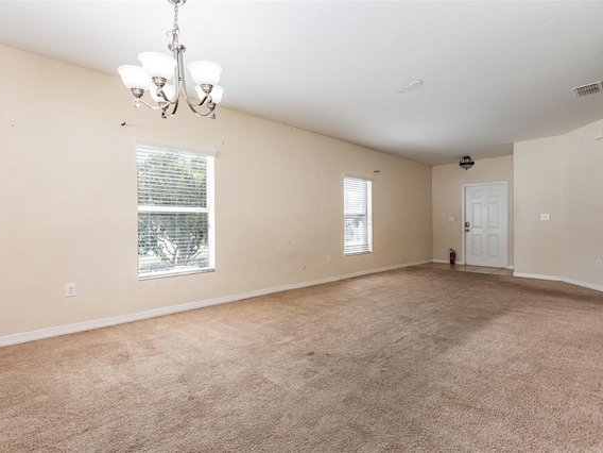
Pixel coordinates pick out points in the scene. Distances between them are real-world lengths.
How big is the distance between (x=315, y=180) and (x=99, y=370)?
13.8 feet

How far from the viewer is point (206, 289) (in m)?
4.29

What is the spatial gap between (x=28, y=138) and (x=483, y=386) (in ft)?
14.1

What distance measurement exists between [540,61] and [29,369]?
5.17m

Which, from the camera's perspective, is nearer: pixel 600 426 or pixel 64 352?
pixel 600 426

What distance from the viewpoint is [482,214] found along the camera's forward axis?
312 inches

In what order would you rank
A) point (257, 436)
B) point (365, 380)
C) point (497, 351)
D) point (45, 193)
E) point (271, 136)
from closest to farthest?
point (257, 436)
point (365, 380)
point (497, 351)
point (45, 193)
point (271, 136)

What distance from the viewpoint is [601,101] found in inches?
166

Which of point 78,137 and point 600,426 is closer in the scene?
point 600,426

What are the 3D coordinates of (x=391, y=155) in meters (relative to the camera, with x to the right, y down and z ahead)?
(2.08, -1.64, 7.52)

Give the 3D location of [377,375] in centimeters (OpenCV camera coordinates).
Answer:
(53, 104, 227)

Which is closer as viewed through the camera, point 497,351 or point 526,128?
point 497,351

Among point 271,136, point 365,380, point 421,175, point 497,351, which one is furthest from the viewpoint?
point 421,175

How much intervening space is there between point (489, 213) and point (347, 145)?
162 inches

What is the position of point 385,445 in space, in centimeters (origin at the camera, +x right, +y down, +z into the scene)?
(40, 104, 155)

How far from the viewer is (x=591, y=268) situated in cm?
525

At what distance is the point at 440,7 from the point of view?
7.73 ft

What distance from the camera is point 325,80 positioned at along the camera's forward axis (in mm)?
3596

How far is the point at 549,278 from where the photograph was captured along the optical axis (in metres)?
6.01

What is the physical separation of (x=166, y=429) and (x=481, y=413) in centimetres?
171

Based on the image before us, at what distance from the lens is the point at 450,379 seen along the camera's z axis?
2.20 metres

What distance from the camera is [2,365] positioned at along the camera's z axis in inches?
100

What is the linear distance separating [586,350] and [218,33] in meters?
4.03
